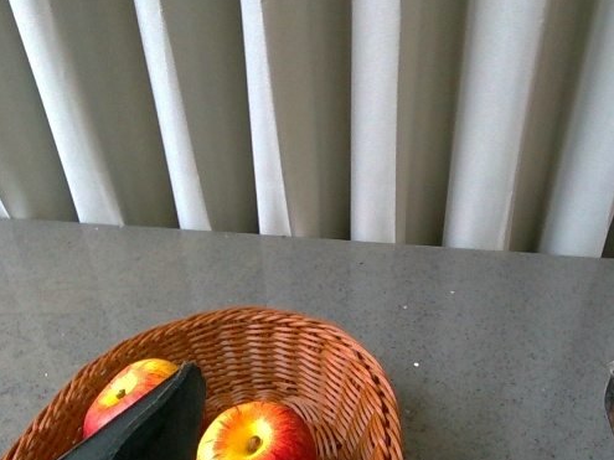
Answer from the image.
To land the fingertips on the basket apple located at 254,455, translate the gripper 0.066 metres left, 0.160 metres down and 0.115 metres forward.
Right now, the woven basket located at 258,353 is 0.329 metres from the gripper tips.
